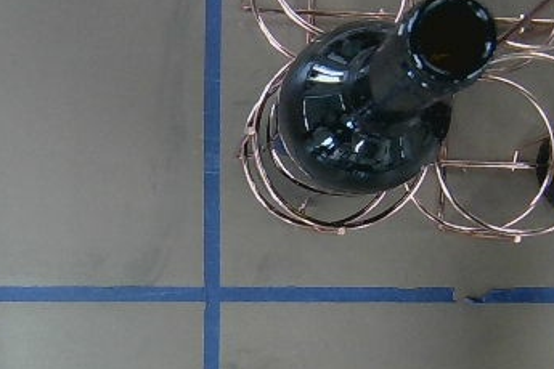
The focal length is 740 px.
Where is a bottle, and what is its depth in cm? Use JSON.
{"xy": [362, 111], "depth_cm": 27.4}
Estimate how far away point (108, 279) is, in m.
0.47
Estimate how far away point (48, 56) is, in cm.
45.8
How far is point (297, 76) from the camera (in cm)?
30.5
